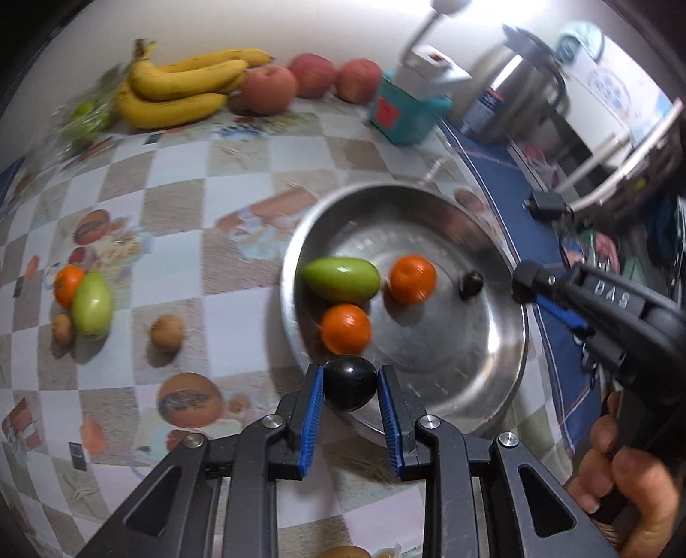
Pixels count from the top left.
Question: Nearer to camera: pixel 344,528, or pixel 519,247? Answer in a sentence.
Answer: The closer one is pixel 344,528.

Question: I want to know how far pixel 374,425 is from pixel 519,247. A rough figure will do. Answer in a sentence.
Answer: I'd say 322mm.

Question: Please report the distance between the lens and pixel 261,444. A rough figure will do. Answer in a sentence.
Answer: It's about 65mm away.

